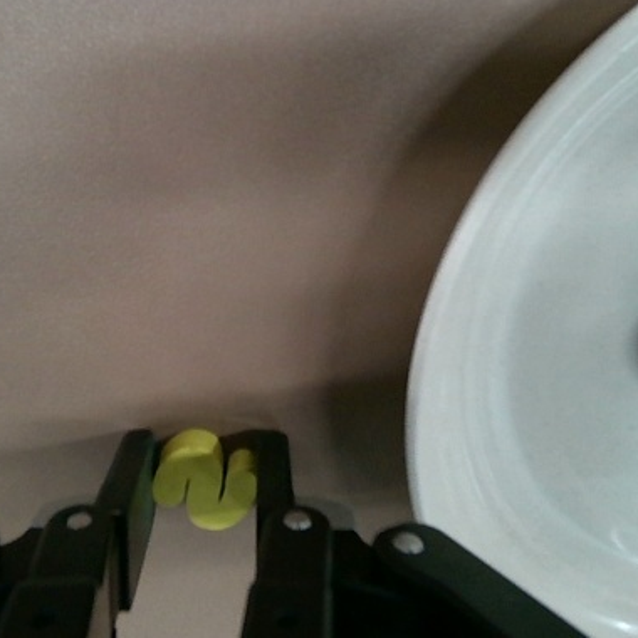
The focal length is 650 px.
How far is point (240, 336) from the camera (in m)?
0.148
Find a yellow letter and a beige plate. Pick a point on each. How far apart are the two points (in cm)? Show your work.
Yellow letter: pixel (209, 477), depth ~ 14.9 cm
Beige plate: pixel (549, 388), depth ~ 15.0 cm
Offset in the image plane ~ 8.2 cm
Depth offset = 15.0 - 14.9 = 0.1 cm
Straight-line distance = sqrt(offset in the image plane**2 + depth offset**2) = sqrt(8.2**2 + 0.1**2) = 8.2 cm
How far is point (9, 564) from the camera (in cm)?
11.2
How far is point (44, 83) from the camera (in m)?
0.132
